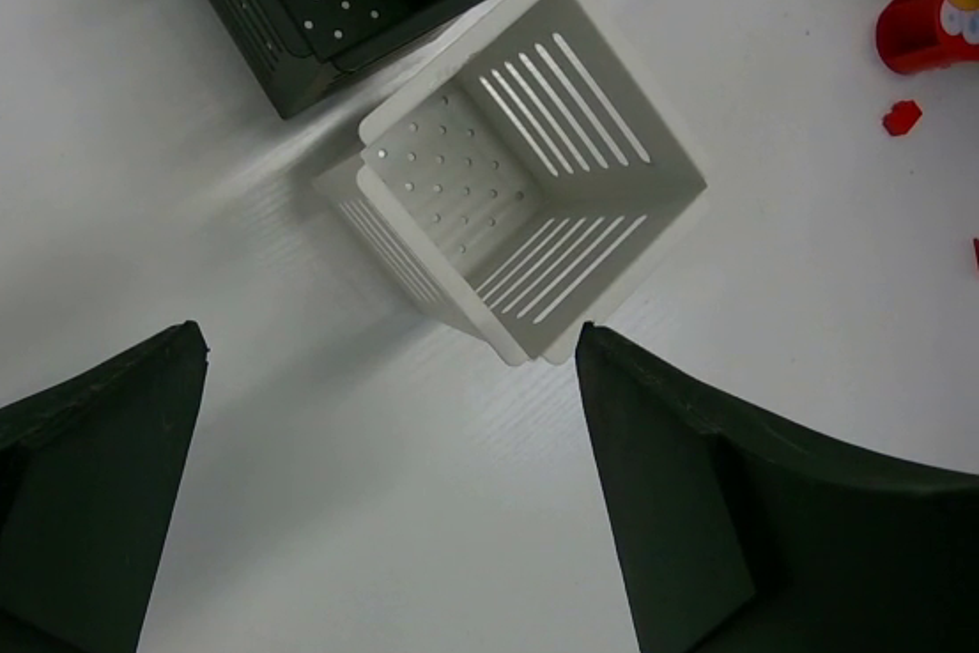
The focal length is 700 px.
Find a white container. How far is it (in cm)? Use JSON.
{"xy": [524, 179], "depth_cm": 29.7}
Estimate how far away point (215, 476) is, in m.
0.270
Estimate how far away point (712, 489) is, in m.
0.084
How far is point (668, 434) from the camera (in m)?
0.098
